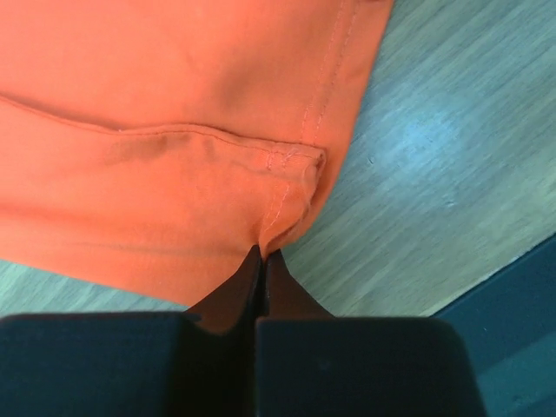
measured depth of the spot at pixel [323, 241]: 15.1 cm
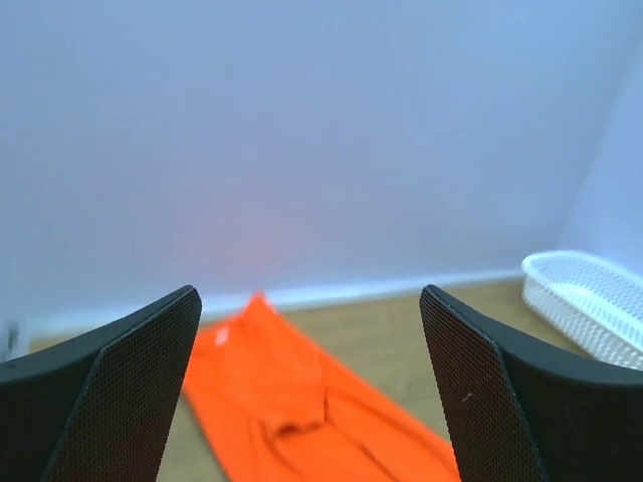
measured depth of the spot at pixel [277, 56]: 58.6 cm
